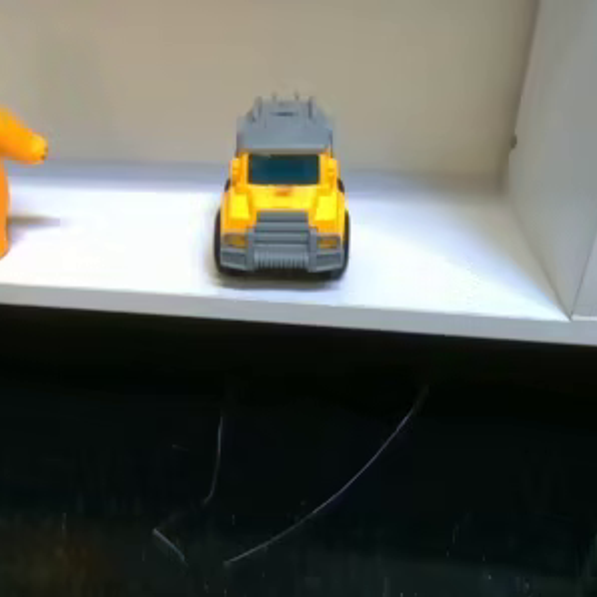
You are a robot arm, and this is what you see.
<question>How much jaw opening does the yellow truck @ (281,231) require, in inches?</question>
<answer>2.1 inches</answer>
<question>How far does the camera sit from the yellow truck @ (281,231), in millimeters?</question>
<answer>280 millimeters</answer>
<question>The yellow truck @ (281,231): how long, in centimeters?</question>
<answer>8.2 centimeters</answer>
